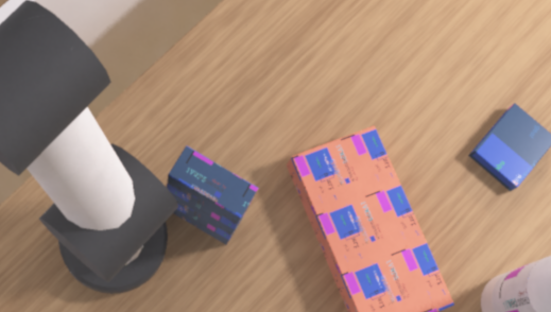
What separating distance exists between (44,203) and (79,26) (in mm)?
260

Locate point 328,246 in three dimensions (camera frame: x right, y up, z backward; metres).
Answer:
(0.063, -0.108, -1.163)

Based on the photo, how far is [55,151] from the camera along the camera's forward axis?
80.9cm

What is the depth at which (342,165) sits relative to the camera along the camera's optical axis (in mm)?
1183

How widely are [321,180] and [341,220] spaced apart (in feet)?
0.17

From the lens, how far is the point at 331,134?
1.24 metres

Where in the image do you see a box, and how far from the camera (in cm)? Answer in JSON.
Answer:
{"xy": [512, 146], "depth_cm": 124.1}

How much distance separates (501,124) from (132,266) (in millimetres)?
498

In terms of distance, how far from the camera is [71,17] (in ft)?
4.08

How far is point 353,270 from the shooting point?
115.2cm

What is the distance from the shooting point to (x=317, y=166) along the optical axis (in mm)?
1178

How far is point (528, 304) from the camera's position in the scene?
3.512ft

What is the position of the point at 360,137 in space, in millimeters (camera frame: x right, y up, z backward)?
(104, 23, -1195)

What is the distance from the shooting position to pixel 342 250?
45.51 inches
